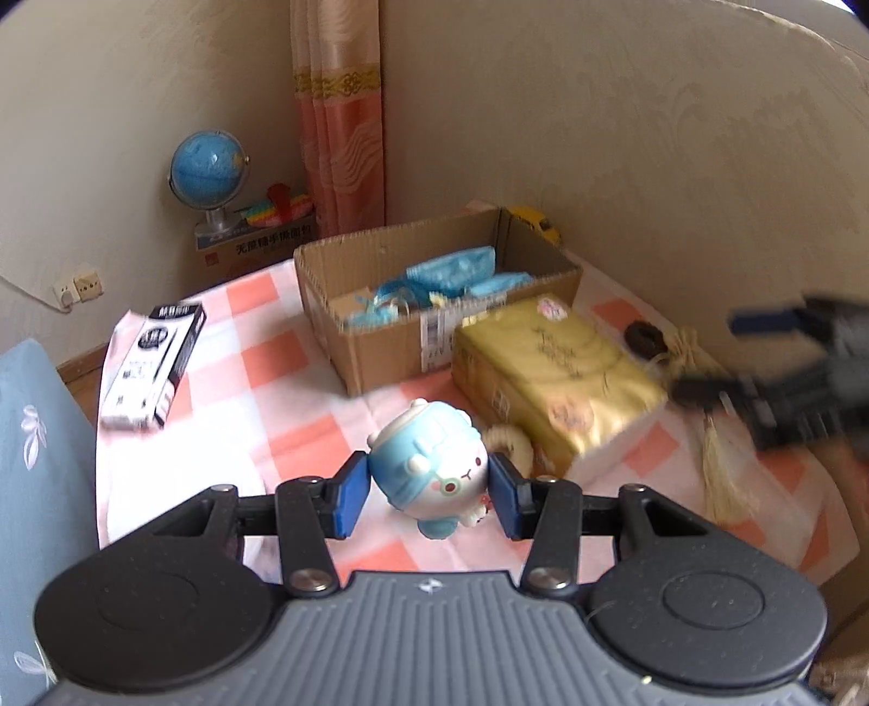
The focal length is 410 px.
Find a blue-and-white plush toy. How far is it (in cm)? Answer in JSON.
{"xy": [432, 467], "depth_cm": 14.1}
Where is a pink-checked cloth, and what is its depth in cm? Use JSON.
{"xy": [283, 370], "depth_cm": 33.8}
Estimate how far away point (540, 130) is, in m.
0.46
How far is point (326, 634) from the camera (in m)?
0.04
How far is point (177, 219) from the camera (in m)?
0.99
